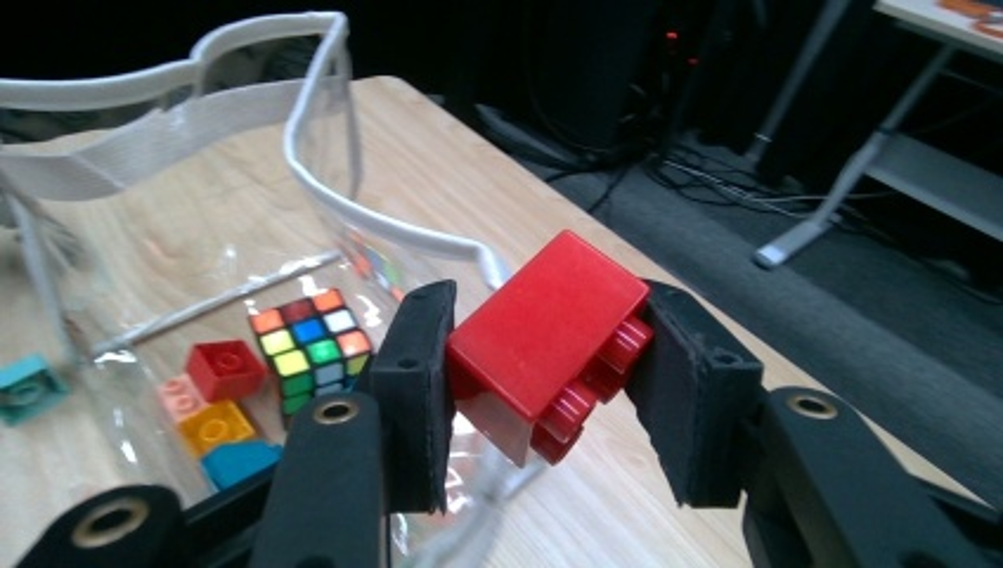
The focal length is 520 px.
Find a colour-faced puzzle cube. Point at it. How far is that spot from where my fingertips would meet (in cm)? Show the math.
Where the fingertips would meet: at (541, 314), depth ≈ 11.2 cm
Colour-faced puzzle cube: at (315, 346), depth ≈ 29.8 cm
Forward = object depth - fingertip depth = 29.8 - 11.2 = 18.6 cm
Right of the fingertips ≈ -11.6 cm
Down from the fingertips ≈ 3.0 cm
Distance = √(forward² + right² + down²) = √(18.6² + (-11.6)² + 3.0²) = 22.1 cm
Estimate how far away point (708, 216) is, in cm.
173.4
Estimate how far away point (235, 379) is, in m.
0.29
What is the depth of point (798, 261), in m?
1.63
